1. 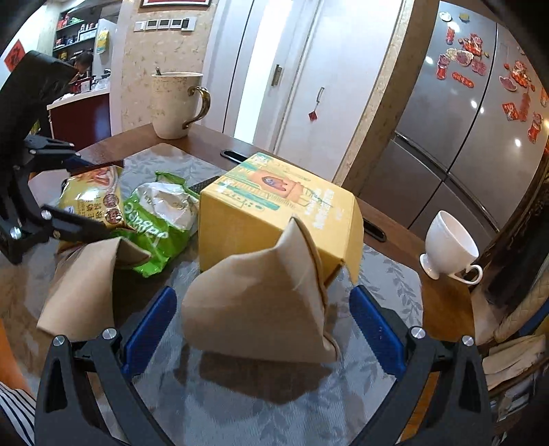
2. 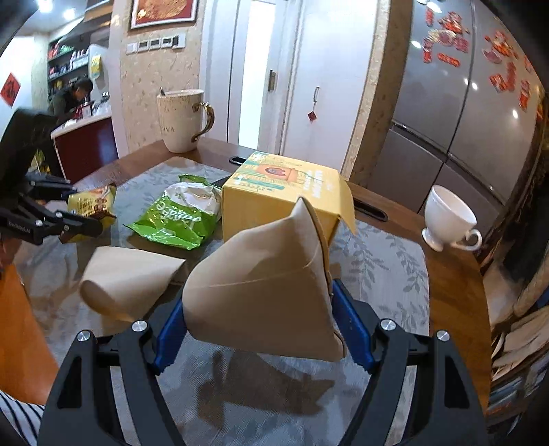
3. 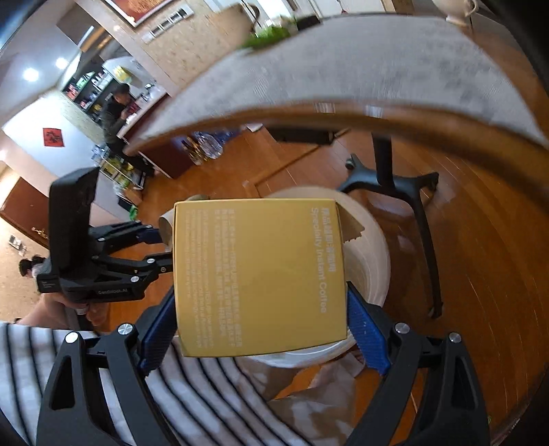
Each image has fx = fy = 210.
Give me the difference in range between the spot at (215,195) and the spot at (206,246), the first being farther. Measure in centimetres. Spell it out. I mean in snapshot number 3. one hundred thirty-two centimetres
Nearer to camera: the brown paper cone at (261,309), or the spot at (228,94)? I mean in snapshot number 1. the brown paper cone at (261,309)
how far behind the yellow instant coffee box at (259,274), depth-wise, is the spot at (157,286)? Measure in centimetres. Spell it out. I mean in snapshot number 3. one hundred twenty-three centimetres
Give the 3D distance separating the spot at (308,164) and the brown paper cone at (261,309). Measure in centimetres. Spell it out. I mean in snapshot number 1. one hundred sixty-three centimetres
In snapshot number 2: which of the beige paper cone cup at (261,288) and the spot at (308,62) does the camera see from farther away the spot at (308,62)
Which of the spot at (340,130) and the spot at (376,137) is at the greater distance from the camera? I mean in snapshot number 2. the spot at (340,130)
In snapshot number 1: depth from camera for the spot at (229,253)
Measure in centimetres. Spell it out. twelve centimetres
